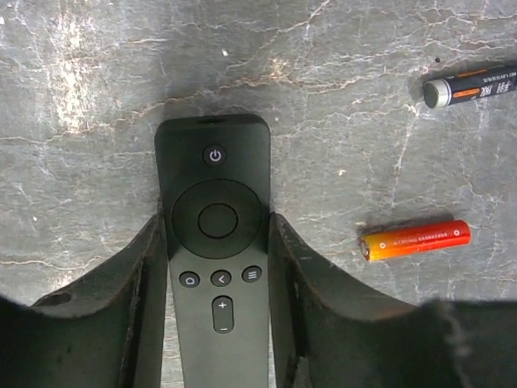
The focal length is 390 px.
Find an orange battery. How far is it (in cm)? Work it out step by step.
Position in the image: (452, 234)
Opposite edges: (361, 249), (469, 231)
Size in the image = sqrt((469 - 361)**2 + (249 - 231)**2) = 109 px
Actual size ~ 4.4 cm
Depth = focal length * actual size / size in the image = 390 * 4.4 / 109 = 15.7 cm
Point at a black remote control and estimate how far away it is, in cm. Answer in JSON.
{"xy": [213, 159], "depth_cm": 13.0}
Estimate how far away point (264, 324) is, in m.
0.160
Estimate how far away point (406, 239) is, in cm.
15.6
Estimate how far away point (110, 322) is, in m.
0.065
